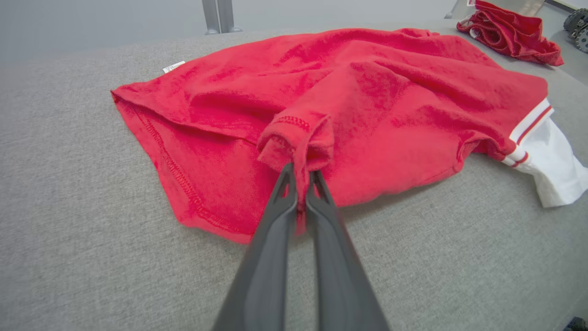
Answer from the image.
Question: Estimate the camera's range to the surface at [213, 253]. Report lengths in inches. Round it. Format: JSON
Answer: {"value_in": 6}

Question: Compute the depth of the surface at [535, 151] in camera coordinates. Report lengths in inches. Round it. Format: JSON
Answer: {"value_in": 8}

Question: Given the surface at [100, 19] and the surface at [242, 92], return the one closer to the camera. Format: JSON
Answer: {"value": "surface at [242, 92]"}

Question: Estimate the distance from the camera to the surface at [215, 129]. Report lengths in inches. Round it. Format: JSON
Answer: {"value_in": 7}

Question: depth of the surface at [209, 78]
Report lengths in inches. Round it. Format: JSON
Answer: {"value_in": 9}

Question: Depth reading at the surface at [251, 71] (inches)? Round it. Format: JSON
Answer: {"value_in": 9}

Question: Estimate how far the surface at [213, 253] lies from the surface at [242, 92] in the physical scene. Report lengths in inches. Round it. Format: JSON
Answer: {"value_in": 5}

